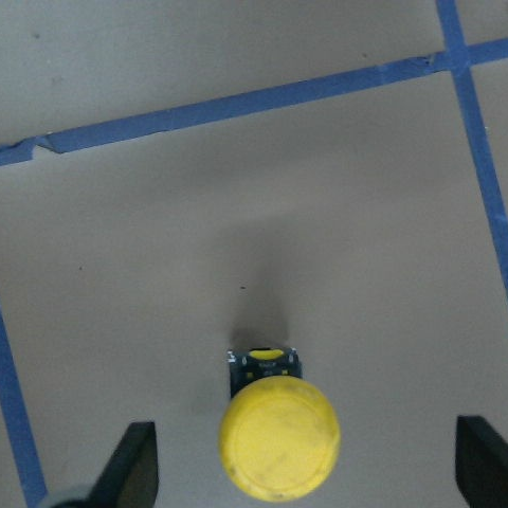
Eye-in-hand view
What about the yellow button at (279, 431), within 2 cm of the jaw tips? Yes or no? yes
